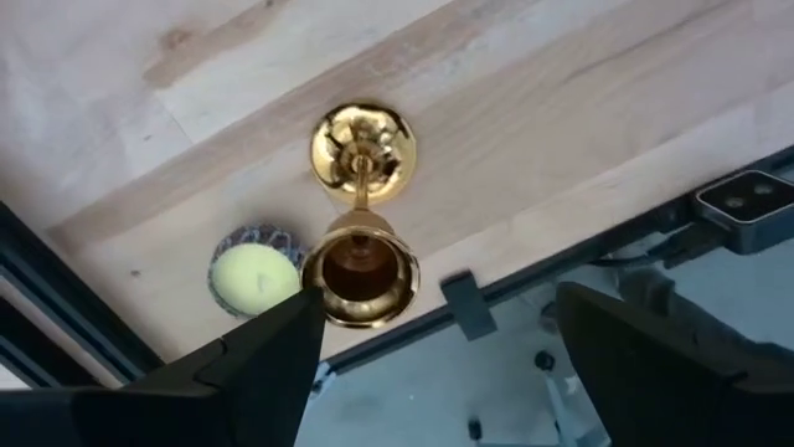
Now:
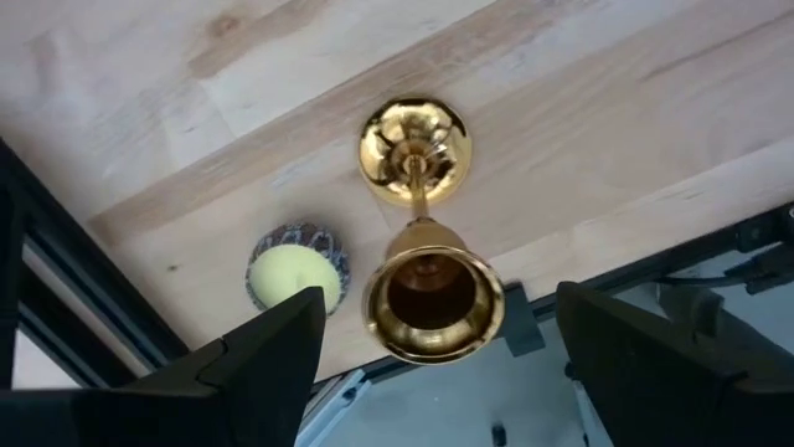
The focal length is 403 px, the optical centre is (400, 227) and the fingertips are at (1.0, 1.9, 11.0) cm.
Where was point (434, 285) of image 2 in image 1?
[368, 267]
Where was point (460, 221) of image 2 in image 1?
[410, 216]
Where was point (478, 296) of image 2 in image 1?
[399, 272]
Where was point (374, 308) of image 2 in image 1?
[306, 280]
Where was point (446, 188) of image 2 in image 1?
[395, 183]
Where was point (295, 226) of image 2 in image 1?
[254, 226]
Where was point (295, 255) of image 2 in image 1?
[255, 253]
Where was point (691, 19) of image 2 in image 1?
[603, 26]
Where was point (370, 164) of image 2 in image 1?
[322, 166]
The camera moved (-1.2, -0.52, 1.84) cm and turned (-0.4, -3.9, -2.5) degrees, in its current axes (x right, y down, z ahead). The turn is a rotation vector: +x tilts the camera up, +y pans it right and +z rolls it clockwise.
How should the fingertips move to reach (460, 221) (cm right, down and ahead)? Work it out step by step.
In image 1: (410, 216)
Lens distortion: small
With the camera's turn undone = (410, 216) rotated by (0.4, 3.9, 2.5) degrees = (438, 214)
Disparity in x = 438 − 460 = -22 px
Pixels from centre = 438 − 400 = 38 px
Depth = (focal length × move right − pixels from centre × move ahead) ÷ disparity = (403 × (-1.2) − 38 × 1.84) ÷ (-22) = (-483.6 − 69.92) ÷ (-22) = -553.52 ÷ (-22) = 25.2 cm
Right of the camera = (x − centre x) × depth ÷ focal length = (460 − 400) × 25.2 ÷ 403 = 3.8 cm
Down from the camera = (y − centre y) × depth ÷ focal length = (221 − 227) × 25.2 ÷ 403 = -0.4 cm
From the fingertips = (right, down, depth) − fingertips = (3.8, -0.4, 25.2) − (1.0, 1.9, 11.0) = (2.8, -2.3, 14.2) cm
Between the fingers? no
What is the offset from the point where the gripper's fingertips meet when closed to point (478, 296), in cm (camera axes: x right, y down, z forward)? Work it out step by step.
In image 1: (399, 272)
Lens distortion: small
With the camera's turn undone = (399, 272) rotated by (0.4, 3.9, 2.5) degrees = (425, 270)
Disparity in x = 425 − 478 = -53 px
Pixels from centre = 425 − 400 = 25 px
Depth = (focal length × move right − pixels from centre × move ahead) ÷ disparity = (403 × (-1.2) − 25 × 1.84) ÷ (-53) = (-483.6 − 46) ÷ (-53) = -529.6 ÷ (-53) = 10.0 cm
Right of the camera = (x − centre x) × depth ÷ focal length = (478 − 400) × 10.0 ÷ 403 = 1.9 cm
Down from the camera = (y − centre y) × depth ÷ focal length = (296 − 227) × 10.0 ÷ 403 = 1.7 cm
From the fingertips = (right, down, depth) − fingertips = (1.9, 1.7, 10.0) − (1.0, 1.9, 11.0) = (0.9, -0.2, -1.0) cm
Between the fingers? yes
